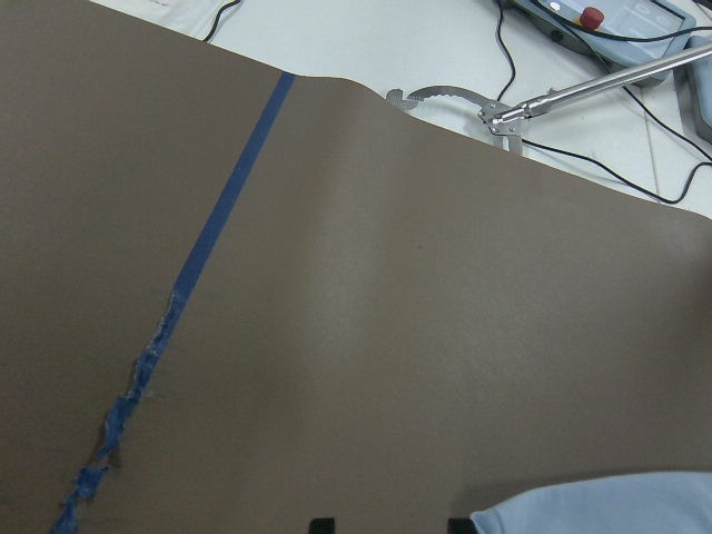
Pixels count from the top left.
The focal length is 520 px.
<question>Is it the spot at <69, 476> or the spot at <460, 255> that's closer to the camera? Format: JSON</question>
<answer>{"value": "spot at <69, 476>"}</answer>
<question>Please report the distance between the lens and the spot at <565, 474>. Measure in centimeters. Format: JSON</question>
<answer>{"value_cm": 27.0}</answer>
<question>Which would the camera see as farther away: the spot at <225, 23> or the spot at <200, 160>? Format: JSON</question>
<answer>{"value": "spot at <225, 23>"}</answer>
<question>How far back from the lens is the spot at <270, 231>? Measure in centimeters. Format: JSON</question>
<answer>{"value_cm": 30.2}</answer>
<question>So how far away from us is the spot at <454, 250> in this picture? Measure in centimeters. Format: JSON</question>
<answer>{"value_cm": 33.1}</answer>
